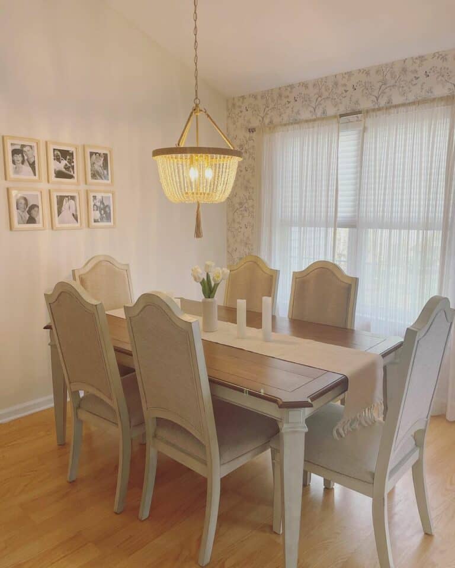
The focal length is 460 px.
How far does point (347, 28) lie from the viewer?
304cm

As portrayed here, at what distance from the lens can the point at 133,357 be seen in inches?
80.8

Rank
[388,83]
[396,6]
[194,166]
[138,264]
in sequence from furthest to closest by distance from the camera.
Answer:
[138,264] → [388,83] → [396,6] → [194,166]

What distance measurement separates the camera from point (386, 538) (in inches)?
68.8

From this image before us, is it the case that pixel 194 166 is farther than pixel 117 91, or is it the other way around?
pixel 117 91

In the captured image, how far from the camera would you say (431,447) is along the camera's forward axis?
9.25ft

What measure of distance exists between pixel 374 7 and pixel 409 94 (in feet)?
2.23

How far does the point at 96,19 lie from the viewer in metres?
3.39

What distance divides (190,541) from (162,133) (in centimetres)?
313

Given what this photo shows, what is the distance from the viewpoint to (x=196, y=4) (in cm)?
294

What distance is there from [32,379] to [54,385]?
0.62 m

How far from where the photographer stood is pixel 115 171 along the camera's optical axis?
3.67 meters

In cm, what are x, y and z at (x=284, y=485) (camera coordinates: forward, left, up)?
(173, -21, -76)

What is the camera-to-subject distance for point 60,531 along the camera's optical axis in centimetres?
212

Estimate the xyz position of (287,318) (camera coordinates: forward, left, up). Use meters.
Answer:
(2.92, -0.38, -0.22)

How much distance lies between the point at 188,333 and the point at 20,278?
1.97 meters

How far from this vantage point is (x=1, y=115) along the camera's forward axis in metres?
2.99

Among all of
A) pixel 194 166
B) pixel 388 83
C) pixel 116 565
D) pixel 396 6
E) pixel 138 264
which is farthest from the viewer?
pixel 138 264

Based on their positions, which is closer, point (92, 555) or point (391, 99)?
point (92, 555)

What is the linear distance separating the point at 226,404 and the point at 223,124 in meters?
3.08

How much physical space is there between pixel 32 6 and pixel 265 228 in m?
2.44

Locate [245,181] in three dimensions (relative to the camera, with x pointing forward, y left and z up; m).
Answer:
(4.39, -0.17, 0.98)
